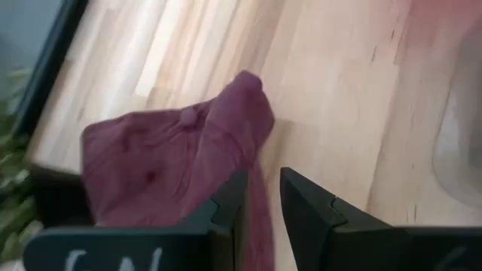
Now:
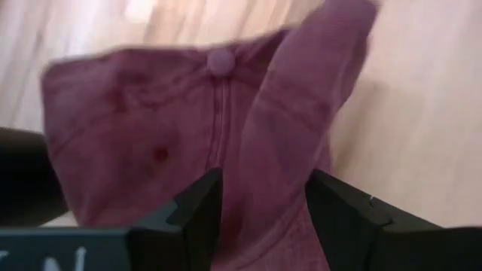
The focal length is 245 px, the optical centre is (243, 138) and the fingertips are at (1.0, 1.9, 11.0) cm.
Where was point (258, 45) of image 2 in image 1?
[211, 104]
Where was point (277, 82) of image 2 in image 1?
[211, 127]
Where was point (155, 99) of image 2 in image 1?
[150, 143]
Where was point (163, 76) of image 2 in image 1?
[156, 128]
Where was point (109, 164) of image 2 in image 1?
[118, 181]
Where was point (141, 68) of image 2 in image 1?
[142, 124]
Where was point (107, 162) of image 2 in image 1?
[116, 180]
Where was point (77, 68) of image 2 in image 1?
[102, 127]
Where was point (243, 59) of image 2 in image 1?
[202, 113]
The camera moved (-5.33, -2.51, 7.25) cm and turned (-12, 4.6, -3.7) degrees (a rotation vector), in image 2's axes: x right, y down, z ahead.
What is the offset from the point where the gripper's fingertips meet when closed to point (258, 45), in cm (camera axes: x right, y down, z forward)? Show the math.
Match in image 1: (211, 104)
Lens distortion: small
Without the rotation = (211, 104) rotated by (12, -4.6, 3.7) degrees = (193, 46)
Disparity in x = 193 − 258 = -65 px
Pixels from centre = 193 − 243 = -50 px
Depth = (focal length × move right − pixels from centre × move ahead) ÷ disparity = (245 × (-5.33) − (-50) × 7.25) ÷ (-65) = (-1305.85 − (-362.5)) ÷ (-65) = -943.35 ÷ (-65) = 14.5 cm
Right of the camera = (x − centre x) × depth ÷ focal length = (258 − 243) × 14.5 ÷ 245 = 0.9 cm
Down from the camera = (y − centre y) × depth ÷ focal length = (45 − 138) × 14.5 ÷ 245 = -5.5 cm
From the fingertips = (right, down, depth) − fingertips = (0.9, -5.5, 14.5) − (1.0, 1.9, 11.0) = (-0.1, -7.4, 3.5) cm
Between the fingers? no
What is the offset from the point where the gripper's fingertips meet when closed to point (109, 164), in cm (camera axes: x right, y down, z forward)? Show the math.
Match in image 1: (118, 181)
Lens distortion: small
Without the rotation = (118, 181) rotated by (12, -4.6, 3.7) degrees = (93, 121)
Disparity in y = 121 − 164 = -43 px
Pixels from centre = 121 − 138 = -17 px
Depth = (focal length × move down − pixels from centre × move ahead) ÷ disparity = (245 × (-2.51) − (-17) × 7.25) ÷ (-43) = (-614.95 − (-123.25)) ÷ (-43) = -491.7 ÷ (-43) = 11.4 cm
Right of the camera = (x − centre x) × depth ÷ focal length = (109 − 243) × 11.4 ÷ 245 = -6.2 cm
Down from the camera = (y − centre y) × depth ÷ focal length = (164 − 138) × 11.4 ÷ 245 = 1.2 cm
From the fingertips = (right, down, depth) − fingertips = (-6.2, 1.2, 11.4) − (1.0, 1.9, 11.0) = (-7.2, -0.7, 0.4) cm
Between the fingers? no
